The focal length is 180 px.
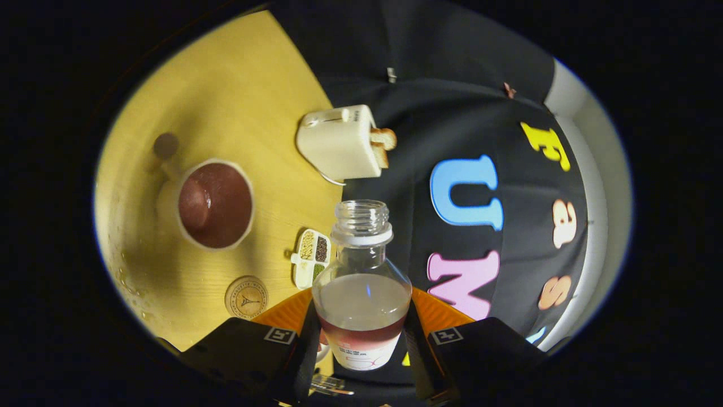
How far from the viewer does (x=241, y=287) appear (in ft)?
0.67

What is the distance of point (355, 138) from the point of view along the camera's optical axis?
333 millimetres

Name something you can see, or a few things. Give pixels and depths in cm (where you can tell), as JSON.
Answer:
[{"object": "wooden table", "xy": [237, 90]}, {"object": "white toaster", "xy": [339, 141], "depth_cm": 34.0}, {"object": "clear plastic bottle", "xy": [361, 283]}, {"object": "white cup", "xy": [213, 203]}, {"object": "round wooden coaster", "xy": [245, 298], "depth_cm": 20.6}]

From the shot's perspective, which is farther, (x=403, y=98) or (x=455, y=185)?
(x=403, y=98)

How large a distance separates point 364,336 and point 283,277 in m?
0.29

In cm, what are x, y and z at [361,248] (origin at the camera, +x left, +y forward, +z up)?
(0.2, 9.1, -2.1)

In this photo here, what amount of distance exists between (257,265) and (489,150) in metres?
0.90

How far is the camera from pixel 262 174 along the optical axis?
0.960ft

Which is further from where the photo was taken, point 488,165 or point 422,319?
point 488,165

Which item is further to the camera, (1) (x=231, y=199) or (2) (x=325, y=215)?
(2) (x=325, y=215)

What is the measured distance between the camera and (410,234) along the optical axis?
637 mm

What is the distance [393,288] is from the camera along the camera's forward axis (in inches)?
3.67

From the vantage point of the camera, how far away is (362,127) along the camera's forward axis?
33.4 cm

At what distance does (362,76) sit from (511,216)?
102.9 centimetres

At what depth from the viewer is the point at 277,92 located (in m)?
0.30

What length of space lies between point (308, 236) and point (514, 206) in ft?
2.48

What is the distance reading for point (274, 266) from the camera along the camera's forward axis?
0.976 ft

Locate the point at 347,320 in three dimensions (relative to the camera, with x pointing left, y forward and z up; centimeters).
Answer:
(1.0, 8.1, -6.6)
